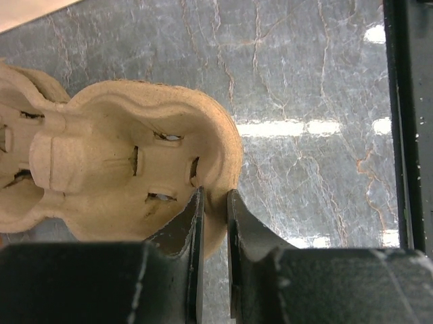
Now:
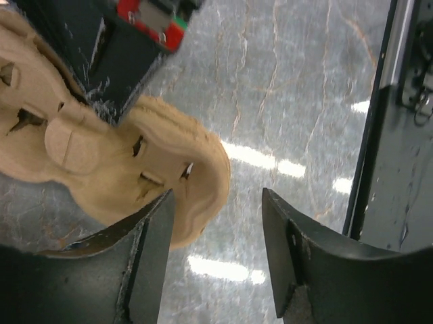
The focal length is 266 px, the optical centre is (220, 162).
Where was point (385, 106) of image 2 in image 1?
[406, 10]
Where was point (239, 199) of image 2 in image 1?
[262, 172]
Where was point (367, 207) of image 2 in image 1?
[417, 135]
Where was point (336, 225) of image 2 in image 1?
[385, 166]
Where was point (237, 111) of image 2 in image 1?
[228, 76]
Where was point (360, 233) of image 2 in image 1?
[419, 166]
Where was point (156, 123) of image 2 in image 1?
moved
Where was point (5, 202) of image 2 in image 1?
hidden
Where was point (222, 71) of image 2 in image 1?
[198, 38]
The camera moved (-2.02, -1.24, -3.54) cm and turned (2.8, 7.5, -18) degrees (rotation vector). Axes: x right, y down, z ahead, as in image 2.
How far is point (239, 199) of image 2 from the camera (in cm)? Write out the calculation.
Match in image 1: (262, 172)
Lens distortion: small
With the camera's turn undone = (262, 172) rotated by (-2.8, -7.5, 18) degrees = (220, 192)
Shift in x = 220 - 239 = -19 px
Pixels from centre = 220 - 220 = 0 px
Depth = (focal length · move right - pixels from centre · move ahead) / shift = (266 · (-2.02) - 0 · (-3.54)) / (-19) = (-537.32 - 0) / (-19) = -537.32 / (-19) = 28.3 cm
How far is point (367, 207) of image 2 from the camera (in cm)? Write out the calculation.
Match in image 1: (417, 135)
Lens distortion: small
With the camera's turn undone = (417, 135) rotated by (-2.8, -7.5, 18) degrees = (365, 202)
Shift in y = 202 - 207 = -5 px, too small to triangulate
Depth by eye ≈ 33.2 cm
